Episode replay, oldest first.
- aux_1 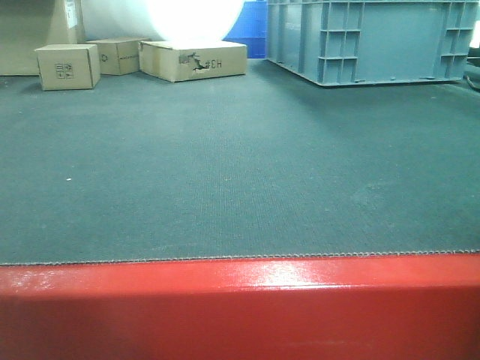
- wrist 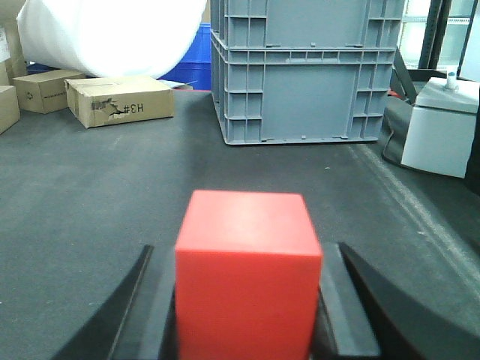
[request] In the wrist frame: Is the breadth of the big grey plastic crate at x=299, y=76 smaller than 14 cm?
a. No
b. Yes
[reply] a.
